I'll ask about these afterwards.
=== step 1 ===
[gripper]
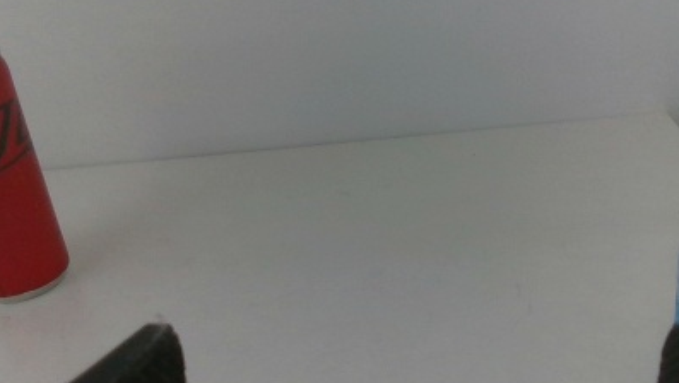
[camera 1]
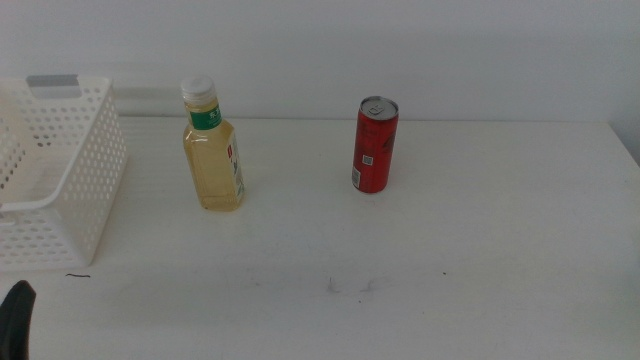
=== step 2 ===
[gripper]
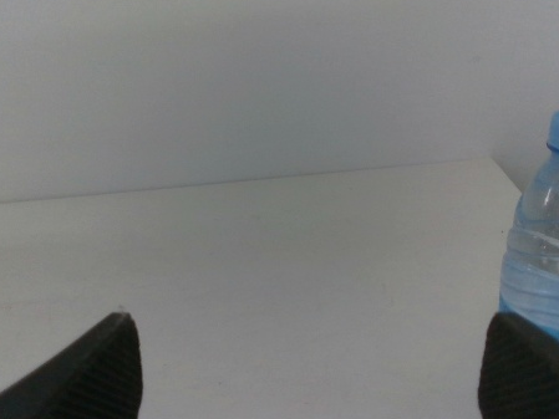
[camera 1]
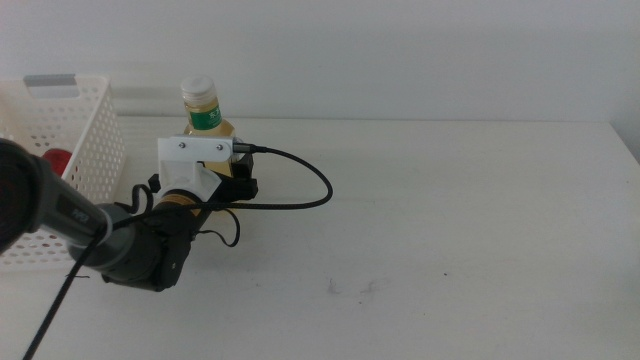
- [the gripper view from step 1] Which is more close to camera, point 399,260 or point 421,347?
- Point 421,347 is closer.
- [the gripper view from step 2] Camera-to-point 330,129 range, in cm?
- It's about 62.5 centimetres away.
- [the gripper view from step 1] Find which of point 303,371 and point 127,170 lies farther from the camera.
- My answer is point 127,170.
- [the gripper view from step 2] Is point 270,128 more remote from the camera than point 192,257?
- Yes
